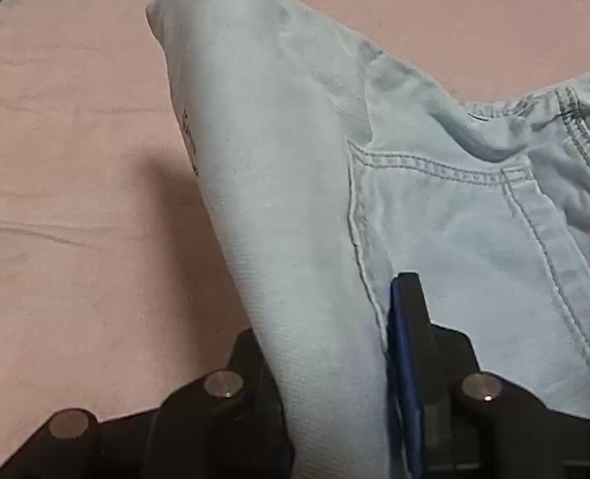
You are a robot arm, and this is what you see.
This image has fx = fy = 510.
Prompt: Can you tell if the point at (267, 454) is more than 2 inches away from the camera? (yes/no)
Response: Yes.

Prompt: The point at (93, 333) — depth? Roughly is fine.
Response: Its depth is about 8 inches.

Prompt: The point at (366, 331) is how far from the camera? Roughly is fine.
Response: 4 inches, roughly.

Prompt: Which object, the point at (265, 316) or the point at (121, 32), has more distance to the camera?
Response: The point at (121, 32) is the farther one.

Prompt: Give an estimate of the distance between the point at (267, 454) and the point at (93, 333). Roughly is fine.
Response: 6 inches

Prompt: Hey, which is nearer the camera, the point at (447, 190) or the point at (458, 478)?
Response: Should be the point at (458, 478).

